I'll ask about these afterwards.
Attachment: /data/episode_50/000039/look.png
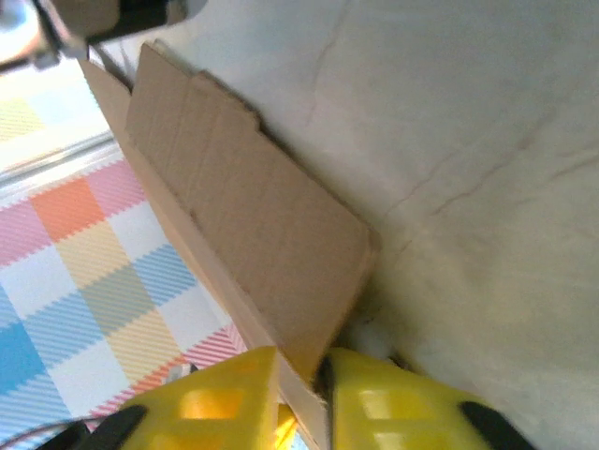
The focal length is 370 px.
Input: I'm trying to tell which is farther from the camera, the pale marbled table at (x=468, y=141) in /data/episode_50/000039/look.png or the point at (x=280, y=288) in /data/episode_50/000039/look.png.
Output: the point at (x=280, y=288) in /data/episode_50/000039/look.png
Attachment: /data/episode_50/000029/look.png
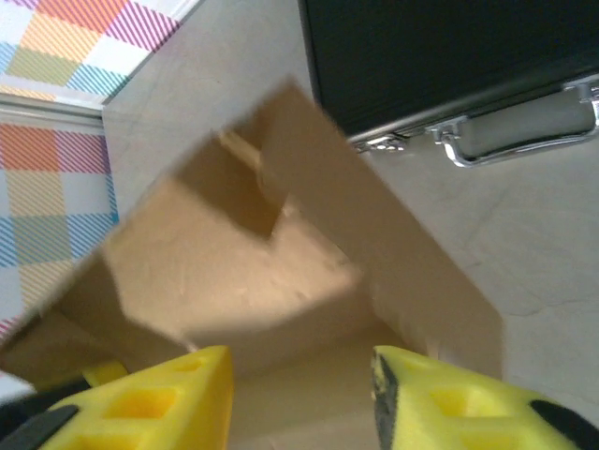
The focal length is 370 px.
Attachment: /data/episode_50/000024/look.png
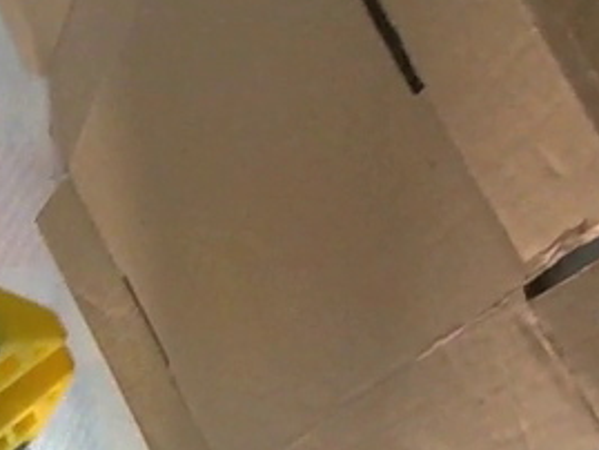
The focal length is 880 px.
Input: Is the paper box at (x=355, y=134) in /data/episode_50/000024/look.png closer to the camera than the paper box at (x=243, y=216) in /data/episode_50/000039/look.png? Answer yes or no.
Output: no
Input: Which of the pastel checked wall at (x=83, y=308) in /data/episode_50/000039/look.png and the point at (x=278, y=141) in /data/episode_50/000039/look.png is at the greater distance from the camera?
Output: the pastel checked wall at (x=83, y=308) in /data/episode_50/000039/look.png
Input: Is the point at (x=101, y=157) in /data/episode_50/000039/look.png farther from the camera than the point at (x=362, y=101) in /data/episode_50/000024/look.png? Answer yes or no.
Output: yes
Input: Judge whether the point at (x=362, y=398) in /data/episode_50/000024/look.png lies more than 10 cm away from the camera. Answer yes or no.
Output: yes
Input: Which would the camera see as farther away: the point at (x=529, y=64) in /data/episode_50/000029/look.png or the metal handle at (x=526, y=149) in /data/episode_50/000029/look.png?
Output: the metal handle at (x=526, y=149) in /data/episode_50/000029/look.png
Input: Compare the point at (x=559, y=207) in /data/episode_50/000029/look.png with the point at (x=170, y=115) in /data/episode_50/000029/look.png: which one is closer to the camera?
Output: the point at (x=559, y=207) in /data/episode_50/000029/look.png
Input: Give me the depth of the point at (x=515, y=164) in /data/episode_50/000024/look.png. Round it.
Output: ~18 cm
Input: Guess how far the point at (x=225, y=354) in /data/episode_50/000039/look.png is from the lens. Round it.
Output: ~62 cm
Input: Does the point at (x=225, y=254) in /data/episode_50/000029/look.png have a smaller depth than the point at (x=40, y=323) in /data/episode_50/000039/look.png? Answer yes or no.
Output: yes
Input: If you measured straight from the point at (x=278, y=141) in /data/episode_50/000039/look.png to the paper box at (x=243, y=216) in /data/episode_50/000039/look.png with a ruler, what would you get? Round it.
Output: ~2 cm
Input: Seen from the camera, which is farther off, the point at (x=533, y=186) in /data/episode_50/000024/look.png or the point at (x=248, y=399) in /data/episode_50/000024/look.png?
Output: the point at (x=248, y=399) in /data/episode_50/000024/look.png
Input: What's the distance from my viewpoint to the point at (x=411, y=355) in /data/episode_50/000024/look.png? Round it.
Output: ~23 cm
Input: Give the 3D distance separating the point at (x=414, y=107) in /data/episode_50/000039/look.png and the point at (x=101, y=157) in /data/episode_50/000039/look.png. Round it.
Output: ~69 cm
